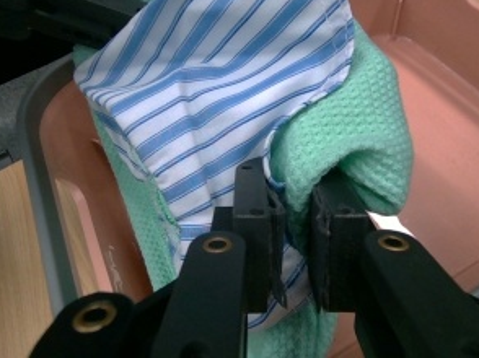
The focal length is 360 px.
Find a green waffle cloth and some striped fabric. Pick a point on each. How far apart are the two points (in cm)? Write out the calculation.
Green waffle cloth: at (347, 134), depth ≈ 8.8 cm
Striped fabric: at (230, 52), depth ≈ 10.3 cm
Difference across the image ≈ 3.9 cm
Depth difference = 10.3 - 8.8 = 1.5 cm
Total distance = √(difference across the image² + depth difference²) = √(3.9² + 1.5²) = 4.2 cm
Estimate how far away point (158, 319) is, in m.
0.063
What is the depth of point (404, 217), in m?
0.207
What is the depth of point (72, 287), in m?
0.131
